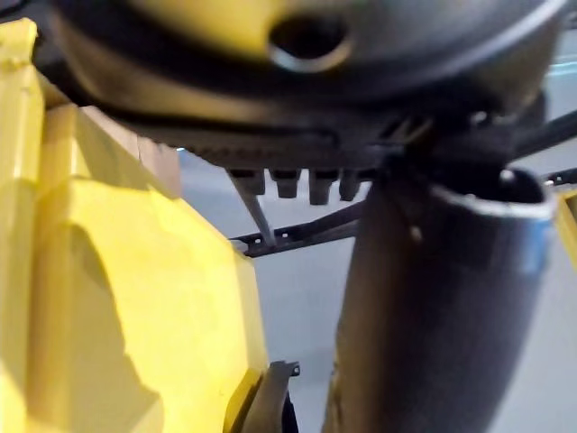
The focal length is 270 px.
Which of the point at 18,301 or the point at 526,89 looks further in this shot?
the point at 18,301

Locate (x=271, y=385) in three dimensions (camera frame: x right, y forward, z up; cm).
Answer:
(-2.6, 25.8, -14.7)

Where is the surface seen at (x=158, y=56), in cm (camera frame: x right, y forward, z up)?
(-2.1, 4.0, 2.6)

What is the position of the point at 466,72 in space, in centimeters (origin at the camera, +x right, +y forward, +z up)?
(2.5, 3.9, 2.3)

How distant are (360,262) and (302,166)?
2.7cm

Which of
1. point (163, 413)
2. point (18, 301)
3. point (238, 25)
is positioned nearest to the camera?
point (238, 25)

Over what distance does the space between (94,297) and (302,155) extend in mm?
99

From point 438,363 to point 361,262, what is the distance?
0.024 metres

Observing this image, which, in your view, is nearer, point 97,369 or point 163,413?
point 97,369

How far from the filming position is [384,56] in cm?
3.9

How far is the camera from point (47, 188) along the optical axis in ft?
0.327

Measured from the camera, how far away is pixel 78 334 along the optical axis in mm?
90

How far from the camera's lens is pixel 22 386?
0.071 metres

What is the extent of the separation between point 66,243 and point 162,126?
0.076 meters

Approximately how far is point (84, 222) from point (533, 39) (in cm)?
13.8

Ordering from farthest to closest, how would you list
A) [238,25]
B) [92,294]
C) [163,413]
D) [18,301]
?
[163,413], [92,294], [18,301], [238,25]

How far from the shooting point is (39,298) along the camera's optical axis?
8.4 centimetres

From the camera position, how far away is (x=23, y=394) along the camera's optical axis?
0.071 metres

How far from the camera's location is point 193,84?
42mm

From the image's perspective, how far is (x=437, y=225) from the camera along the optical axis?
43mm

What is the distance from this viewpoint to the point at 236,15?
3.6cm
